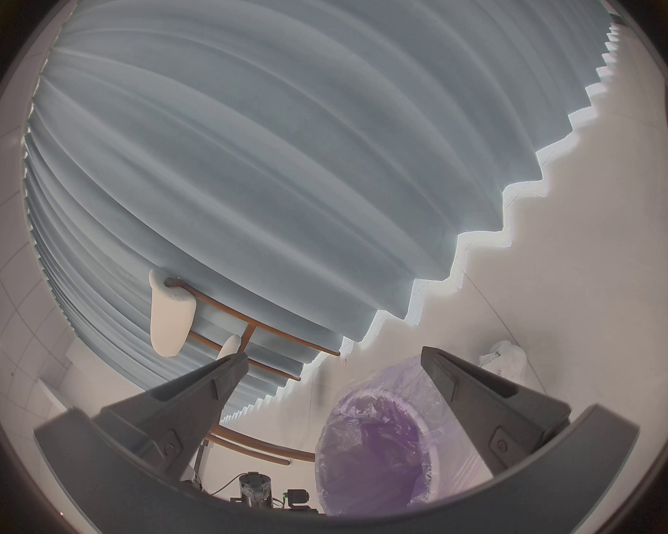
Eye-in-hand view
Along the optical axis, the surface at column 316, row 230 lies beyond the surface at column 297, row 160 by 14 centimetres.
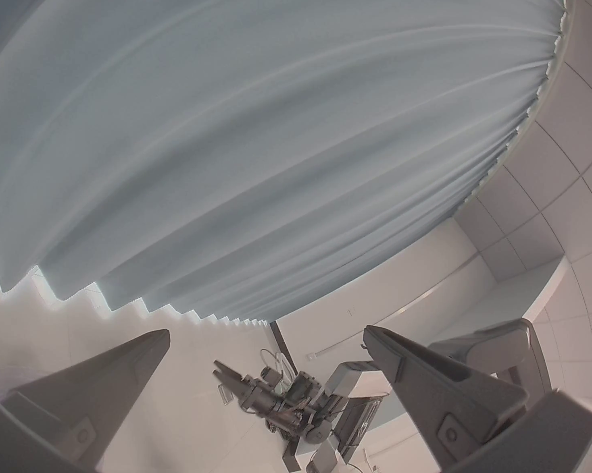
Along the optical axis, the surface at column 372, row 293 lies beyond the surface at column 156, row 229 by 198 centimetres.
